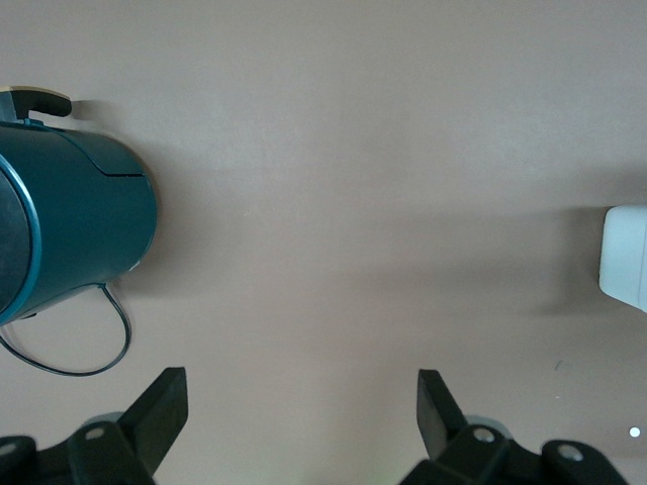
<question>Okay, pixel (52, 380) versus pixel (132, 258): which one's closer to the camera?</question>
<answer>Pixel (132, 258).</answer>
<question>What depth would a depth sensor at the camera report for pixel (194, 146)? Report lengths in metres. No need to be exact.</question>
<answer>0.60 metres.</answer>
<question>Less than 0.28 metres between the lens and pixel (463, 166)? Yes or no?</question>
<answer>No.</answer>
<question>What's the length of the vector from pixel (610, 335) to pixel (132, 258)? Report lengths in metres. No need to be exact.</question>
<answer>0.76 metres.</answer>
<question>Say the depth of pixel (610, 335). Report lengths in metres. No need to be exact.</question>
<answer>0.64 metres.</answer>
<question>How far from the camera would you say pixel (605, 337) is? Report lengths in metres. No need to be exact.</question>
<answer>0.64 metres.</answer>
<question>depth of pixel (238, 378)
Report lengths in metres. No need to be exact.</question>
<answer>0.66 metres.</answer>
